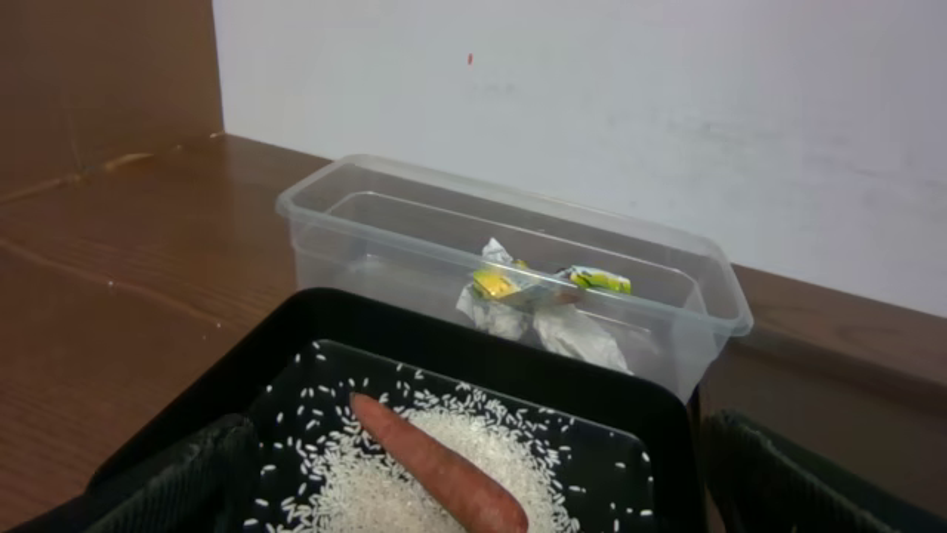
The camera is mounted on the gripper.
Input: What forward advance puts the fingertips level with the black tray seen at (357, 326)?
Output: 8.7 in.
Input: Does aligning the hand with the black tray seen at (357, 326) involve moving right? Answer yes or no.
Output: No.
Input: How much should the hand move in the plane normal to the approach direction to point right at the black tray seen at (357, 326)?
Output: Left 3.4 in, down 4.7 in.
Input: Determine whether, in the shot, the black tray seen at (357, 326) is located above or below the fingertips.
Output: Above.
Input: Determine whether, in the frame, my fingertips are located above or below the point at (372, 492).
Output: Above.
